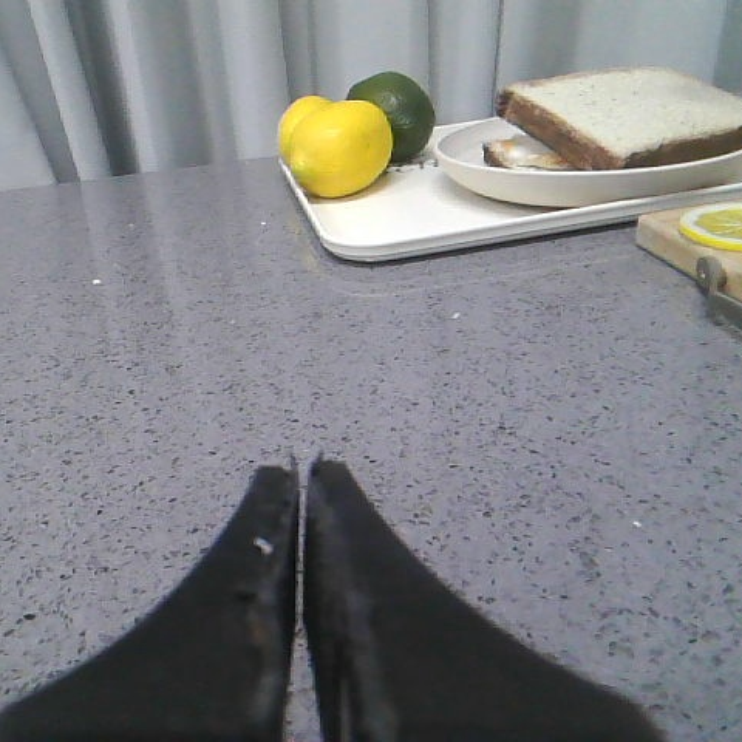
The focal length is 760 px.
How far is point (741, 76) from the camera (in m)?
0.740
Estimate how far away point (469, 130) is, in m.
0.569
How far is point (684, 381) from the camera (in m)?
0.272
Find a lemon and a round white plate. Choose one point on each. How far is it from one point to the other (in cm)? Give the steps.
Lemon: pixel (342, 142), depth ≈ 50.5 cm
Round white plate: pixel (606, 186), depth ≈ 41.8 cm
Gap in the image plane ≈ 14.7 cm
Depth gap = 50.5 - 41.8 = 8.7 cm
Distance = √(gap in the image plane² + depth gap²) = √(14.7² + 8.7²) = 17.1 cm
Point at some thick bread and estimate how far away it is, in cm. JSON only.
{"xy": [629, 116], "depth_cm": 45.6}
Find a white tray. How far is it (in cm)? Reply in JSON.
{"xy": [413, 212], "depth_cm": 48.9}
